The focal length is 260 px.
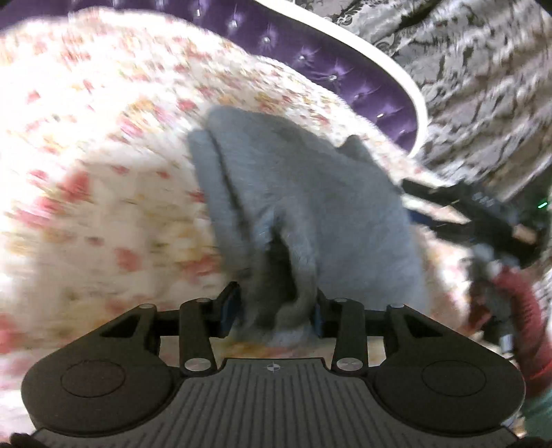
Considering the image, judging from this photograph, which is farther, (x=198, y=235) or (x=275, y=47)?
(x=275, y=47)

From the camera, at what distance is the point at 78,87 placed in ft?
0.500

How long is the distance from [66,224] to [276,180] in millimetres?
132

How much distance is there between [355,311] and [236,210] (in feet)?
0.315

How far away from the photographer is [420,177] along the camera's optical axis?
614mm

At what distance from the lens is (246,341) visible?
0.127 metres

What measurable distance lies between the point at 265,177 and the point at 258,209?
0.027 meters

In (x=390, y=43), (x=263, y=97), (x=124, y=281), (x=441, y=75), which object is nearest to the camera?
(x=124, y=281)

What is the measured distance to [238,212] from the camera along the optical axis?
15.7cm

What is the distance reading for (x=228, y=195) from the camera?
6.37 inches

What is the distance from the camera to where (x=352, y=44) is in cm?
49.8

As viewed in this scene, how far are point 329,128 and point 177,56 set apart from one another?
0.880ft

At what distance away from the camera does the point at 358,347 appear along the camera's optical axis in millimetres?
67

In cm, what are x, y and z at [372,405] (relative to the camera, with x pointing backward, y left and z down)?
(-4.4, -2.2, 3.9)

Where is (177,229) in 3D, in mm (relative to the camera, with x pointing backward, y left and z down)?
(-139, 54, 0)

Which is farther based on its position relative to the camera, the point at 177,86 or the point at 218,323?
the point at 177,86

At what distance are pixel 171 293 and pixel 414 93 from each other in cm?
78.3

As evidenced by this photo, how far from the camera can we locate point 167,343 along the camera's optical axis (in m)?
0.101

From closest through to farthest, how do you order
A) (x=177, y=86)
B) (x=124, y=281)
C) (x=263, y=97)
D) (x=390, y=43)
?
1. (x=124, y=281)
2. (x=177, y=86)
3. (x=263, y=97)
4. (x=390, y=43)

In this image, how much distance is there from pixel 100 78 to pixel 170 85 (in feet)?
0.254

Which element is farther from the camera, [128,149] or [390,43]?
[390,43]

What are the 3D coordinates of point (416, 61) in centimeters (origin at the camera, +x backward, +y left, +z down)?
(-52.7, -40.6, -47.6)

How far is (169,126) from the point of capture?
0.184 meters
